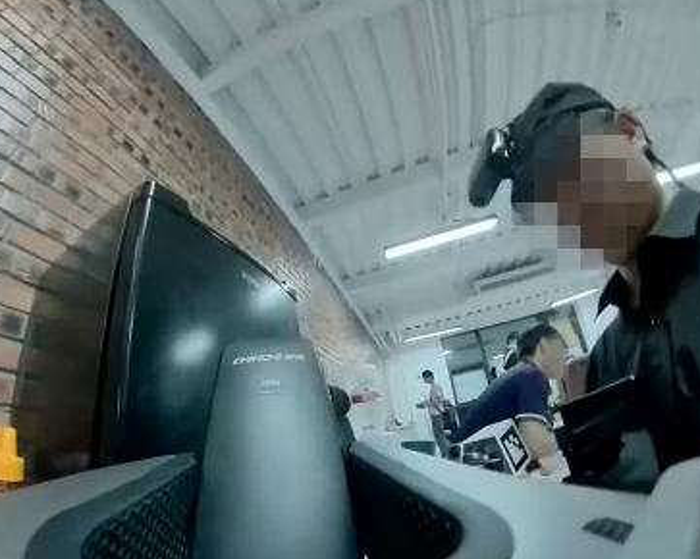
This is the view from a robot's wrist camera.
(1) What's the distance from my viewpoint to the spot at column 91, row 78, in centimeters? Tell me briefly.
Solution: Measured from the camera, the spot at column 91, row 78 is 58.6 centimeters away.
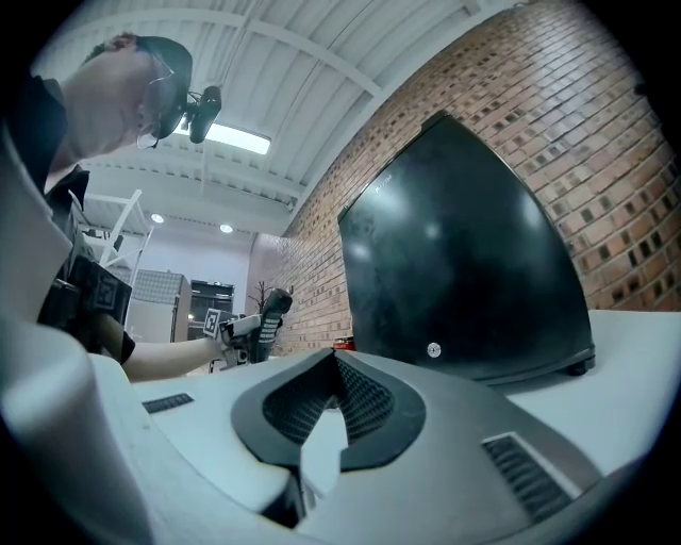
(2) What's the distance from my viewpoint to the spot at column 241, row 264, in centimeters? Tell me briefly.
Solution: Measured from the camera, the spot at column 241, row 264 is 492.7 centimeters away.
